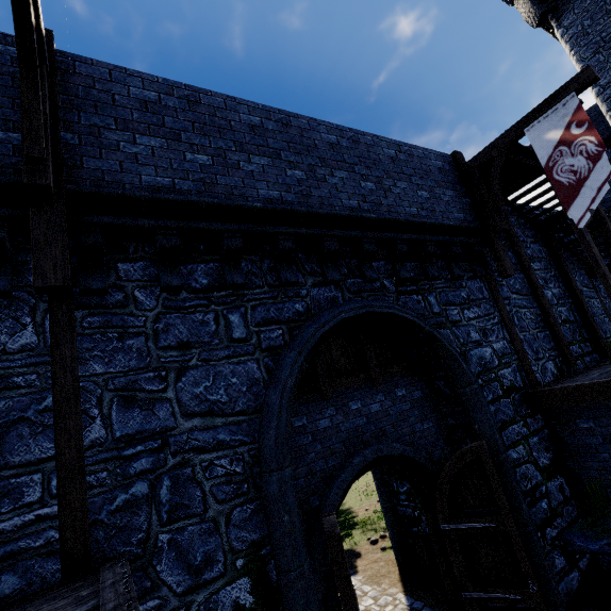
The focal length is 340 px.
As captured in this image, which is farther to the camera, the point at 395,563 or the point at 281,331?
the point at 395,563

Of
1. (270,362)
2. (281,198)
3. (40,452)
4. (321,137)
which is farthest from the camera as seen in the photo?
(321,137)

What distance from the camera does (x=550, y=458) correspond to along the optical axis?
26.7 feet

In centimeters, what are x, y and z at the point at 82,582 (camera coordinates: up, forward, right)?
(-268, 329, -216)

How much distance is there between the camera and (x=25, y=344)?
403 cm

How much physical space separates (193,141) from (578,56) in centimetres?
1962

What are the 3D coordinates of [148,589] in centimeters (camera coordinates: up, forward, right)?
(-318, 382, -176)

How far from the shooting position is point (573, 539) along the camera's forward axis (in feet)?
22.3

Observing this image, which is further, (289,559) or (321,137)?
(321,137)

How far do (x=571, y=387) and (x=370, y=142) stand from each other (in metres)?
7.28

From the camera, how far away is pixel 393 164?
8.46 metres

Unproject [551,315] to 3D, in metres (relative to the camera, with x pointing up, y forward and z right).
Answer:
(-0.29, 10.23, 7.38)

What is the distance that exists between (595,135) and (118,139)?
9.19m

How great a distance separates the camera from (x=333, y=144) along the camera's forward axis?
758 centimetres

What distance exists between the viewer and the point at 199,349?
16.5 feet

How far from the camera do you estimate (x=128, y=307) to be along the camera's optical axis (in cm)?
476

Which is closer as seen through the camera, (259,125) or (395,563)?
(259,125)

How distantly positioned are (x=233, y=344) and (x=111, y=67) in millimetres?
4855

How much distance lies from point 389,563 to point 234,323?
9561mm

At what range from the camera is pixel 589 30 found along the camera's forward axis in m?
15.3

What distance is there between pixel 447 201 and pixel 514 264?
3472 mm

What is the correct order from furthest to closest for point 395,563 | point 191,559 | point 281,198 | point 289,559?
point 395,563 > point 281,198 > point 289,559 > point 191,559

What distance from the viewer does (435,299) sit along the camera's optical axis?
8166mm
